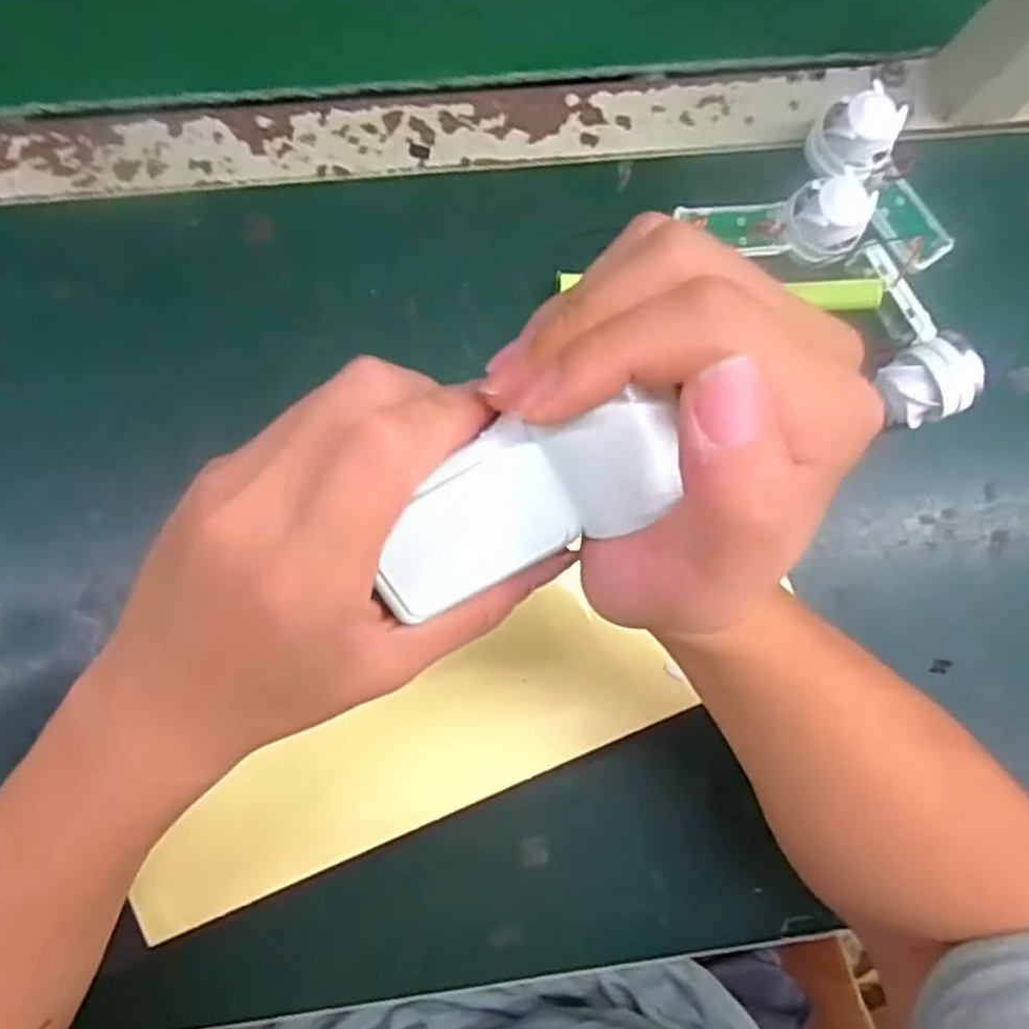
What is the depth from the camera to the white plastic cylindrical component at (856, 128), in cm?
38.9
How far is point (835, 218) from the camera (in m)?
0.37
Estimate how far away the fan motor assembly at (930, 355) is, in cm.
38.5
